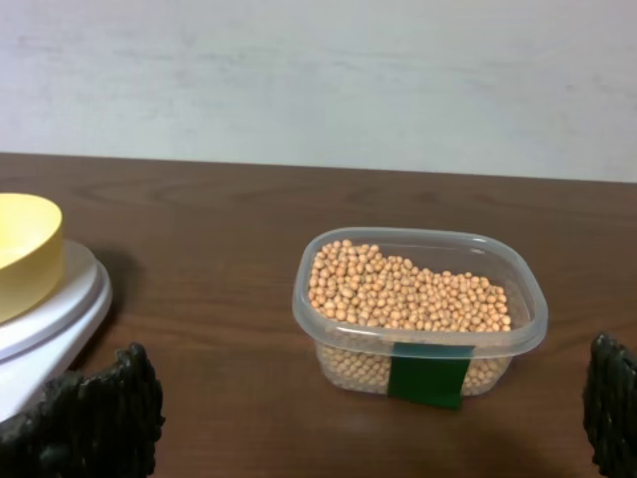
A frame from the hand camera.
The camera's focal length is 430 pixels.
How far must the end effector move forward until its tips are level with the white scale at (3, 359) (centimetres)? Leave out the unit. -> 13.6
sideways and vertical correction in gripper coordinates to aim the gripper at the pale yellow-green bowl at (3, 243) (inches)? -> 10.9 to the left; 2.7 down
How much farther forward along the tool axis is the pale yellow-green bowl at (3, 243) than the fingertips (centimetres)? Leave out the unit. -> 21.9
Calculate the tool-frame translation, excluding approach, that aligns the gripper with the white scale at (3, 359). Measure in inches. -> 8.8 to the left; 4.2 down
